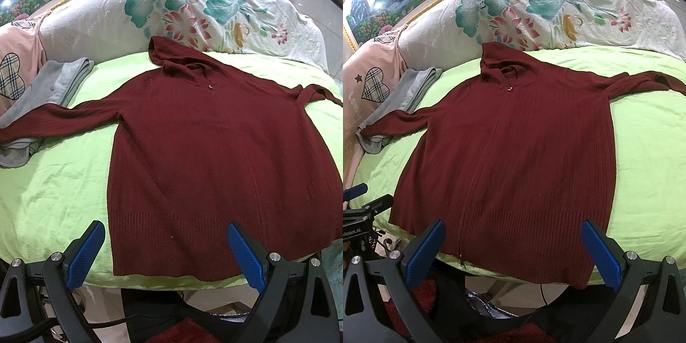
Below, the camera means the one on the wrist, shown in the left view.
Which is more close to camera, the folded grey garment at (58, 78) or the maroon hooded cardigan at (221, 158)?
The maroon hooded cardigan is nearer the lens.
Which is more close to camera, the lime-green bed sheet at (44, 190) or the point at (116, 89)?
The lime-green bed sheet at (44, 190) is nearer the lens.
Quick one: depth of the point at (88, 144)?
It's 305mm away.
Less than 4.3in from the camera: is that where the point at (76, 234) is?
no
